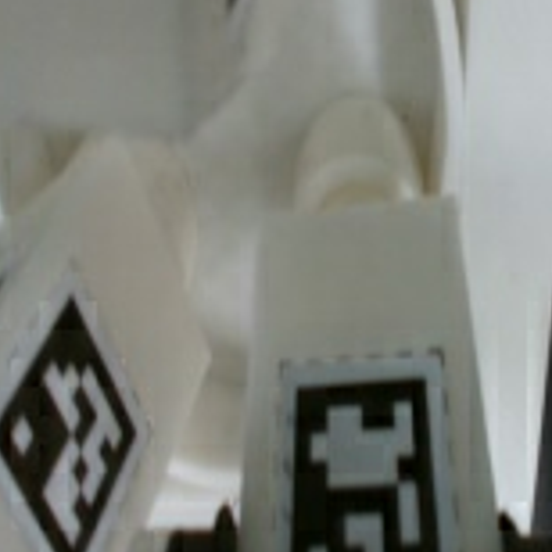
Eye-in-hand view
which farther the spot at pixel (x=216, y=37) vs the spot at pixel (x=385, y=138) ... The spot at pixel (x=385, y=138).
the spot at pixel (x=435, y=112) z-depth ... 4.7 in.
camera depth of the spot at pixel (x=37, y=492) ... 3.8 in.
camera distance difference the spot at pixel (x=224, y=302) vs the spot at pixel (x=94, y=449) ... 1.8 in.
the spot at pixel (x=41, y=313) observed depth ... 4.0 in.
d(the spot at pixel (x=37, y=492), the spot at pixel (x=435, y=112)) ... 3.4 in.
